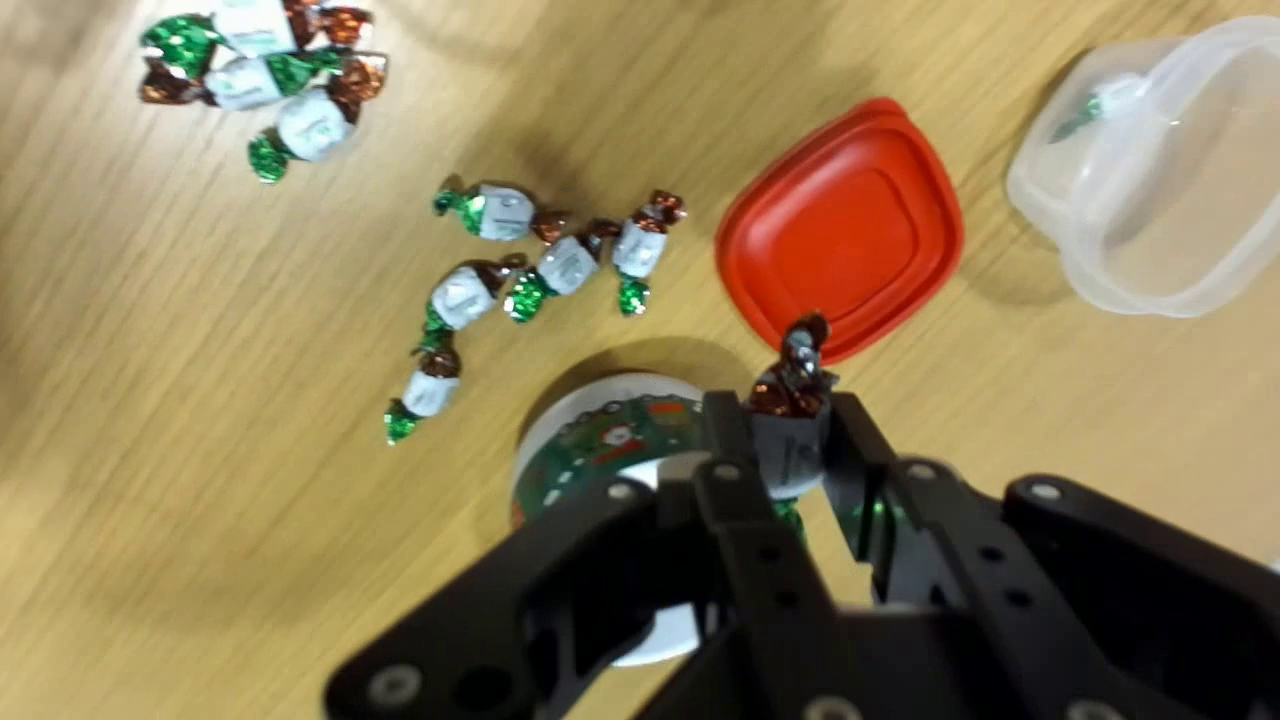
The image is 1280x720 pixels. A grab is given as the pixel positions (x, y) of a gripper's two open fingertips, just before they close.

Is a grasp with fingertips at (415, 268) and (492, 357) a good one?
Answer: Yes

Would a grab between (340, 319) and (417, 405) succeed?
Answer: No

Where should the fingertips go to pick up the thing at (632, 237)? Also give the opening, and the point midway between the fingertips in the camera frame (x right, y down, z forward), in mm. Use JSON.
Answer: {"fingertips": [[436, 244], [572, 309]], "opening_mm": 66, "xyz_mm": [-59, -36, 313]}

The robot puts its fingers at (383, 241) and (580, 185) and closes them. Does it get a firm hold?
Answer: Yes

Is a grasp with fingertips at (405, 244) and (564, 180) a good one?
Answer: Yes

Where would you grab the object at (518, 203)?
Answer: [[469, 252], [497, 151]]

